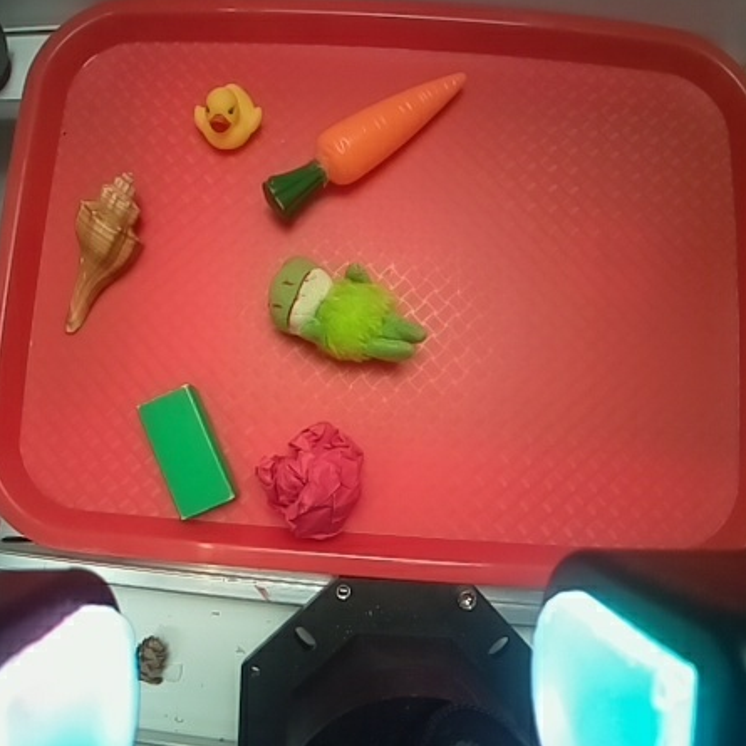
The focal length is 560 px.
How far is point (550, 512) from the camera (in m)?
0.278
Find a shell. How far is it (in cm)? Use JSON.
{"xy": [103, 250], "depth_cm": 27.7}
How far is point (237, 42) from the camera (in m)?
0.307
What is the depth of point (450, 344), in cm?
28.8
